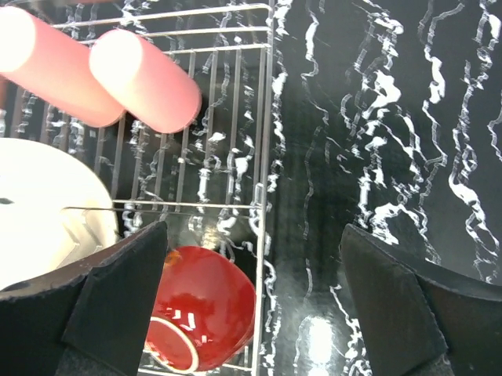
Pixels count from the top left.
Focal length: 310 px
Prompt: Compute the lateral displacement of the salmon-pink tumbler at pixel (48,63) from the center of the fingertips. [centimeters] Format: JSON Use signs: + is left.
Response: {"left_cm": 19.0}

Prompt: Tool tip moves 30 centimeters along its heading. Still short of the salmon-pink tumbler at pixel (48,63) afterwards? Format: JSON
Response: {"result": false}

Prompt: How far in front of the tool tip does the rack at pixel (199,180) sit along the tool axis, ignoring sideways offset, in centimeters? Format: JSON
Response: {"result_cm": 17.7}

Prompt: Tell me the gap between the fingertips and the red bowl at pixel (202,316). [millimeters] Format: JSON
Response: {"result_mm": 138}

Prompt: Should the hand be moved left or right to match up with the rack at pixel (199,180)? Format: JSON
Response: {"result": "left"}

